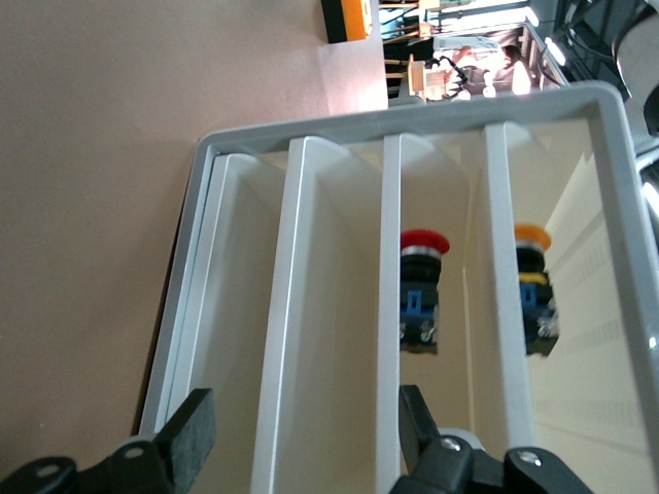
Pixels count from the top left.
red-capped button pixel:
column 423, row 278
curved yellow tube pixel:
No curved yellow tube in view
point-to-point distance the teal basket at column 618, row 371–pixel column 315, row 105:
Not in this picture
